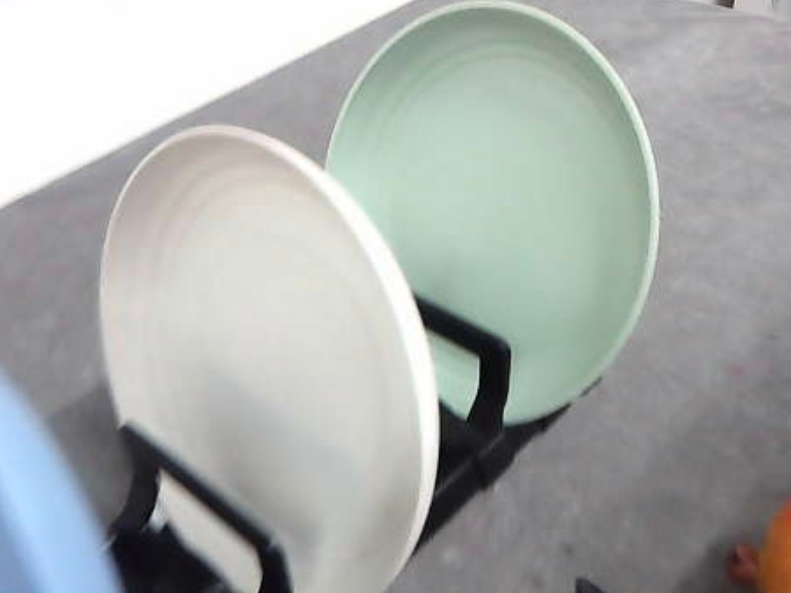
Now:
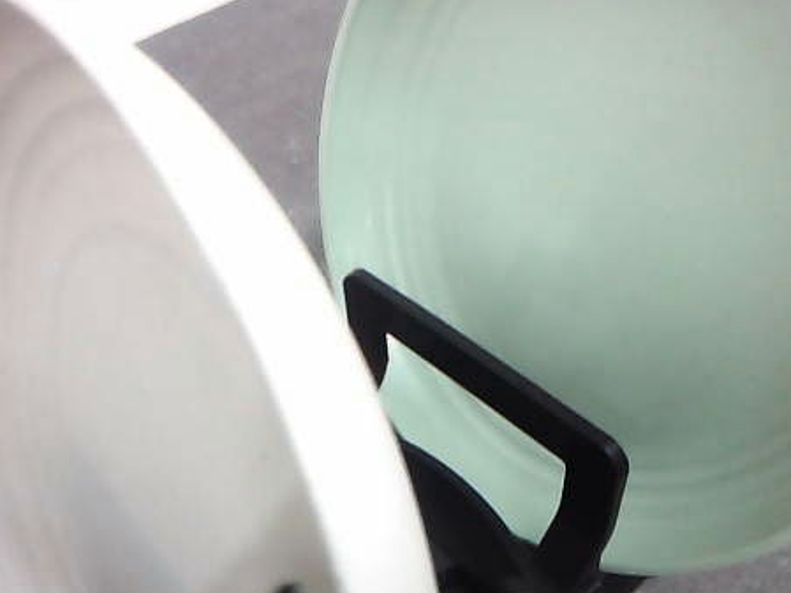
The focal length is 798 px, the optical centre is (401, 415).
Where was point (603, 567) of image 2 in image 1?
[504, 422]
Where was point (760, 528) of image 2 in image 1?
[579, 380]
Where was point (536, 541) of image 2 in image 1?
[466, 415]
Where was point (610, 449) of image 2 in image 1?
[499, 344]
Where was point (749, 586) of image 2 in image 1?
[590, 437]
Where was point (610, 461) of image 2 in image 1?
[500, 351]
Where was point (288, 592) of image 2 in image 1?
on the gripper
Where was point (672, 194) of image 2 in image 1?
[521, 214]
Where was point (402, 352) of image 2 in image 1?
hidden
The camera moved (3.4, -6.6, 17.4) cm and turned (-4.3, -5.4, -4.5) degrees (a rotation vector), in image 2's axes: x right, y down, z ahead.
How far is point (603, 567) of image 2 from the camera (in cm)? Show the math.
In image 1: (504, 422)
Lens distortion: small
Corrected for the turn = (504, 422) rotated by (4.3, 5.4, 4.5) degrees = (583, 373)
Shift in y = 373 − 567 = -194 px
Pixels from centre = 373 − 415 = -42 px
Depth = (focal length × move down − pixels from centre × move ahead) ÷ shift = (798 × (-6.6) − (-42) × 17.4) ÷ (-194) = (-5266.8 − (-730.8)) ÷ (-194) = -4536 ÷ (-194) = 23.4 cm
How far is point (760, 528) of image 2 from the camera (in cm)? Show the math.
In image 1: (579, 380)
Lens distortion: small
Corrected for the turn = (579, 380) rotated by (4.3, 5.4, 4.5) degrees = (666, 336)
Shift in y = 336 − 528 = -192 px
Pixels from centre = 336 − 415 = -79 px
Depth = (focal length × move down − pixels from centre × move ahead) ÷ shift = (798 × (-6.6) − (-79) × 17.4) ÷ (-192) = (-5266.8 − (-1374.6)) ÷ (-192) = -3892.2 ÷ (-192) = 20.3 cm
